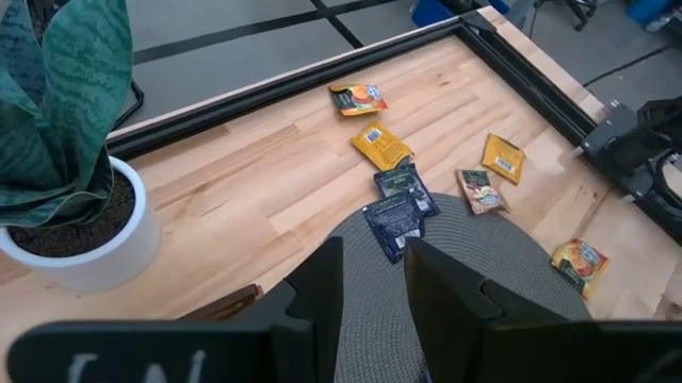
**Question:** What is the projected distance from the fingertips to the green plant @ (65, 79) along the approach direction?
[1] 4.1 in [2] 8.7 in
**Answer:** 1

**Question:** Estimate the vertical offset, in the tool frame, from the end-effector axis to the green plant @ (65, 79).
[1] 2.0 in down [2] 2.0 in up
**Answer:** 2

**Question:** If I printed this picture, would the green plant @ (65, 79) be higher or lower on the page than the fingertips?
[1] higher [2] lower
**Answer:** 1

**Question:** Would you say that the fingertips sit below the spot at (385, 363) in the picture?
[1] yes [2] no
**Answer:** 2

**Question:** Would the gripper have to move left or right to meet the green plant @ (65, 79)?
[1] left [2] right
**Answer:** 1

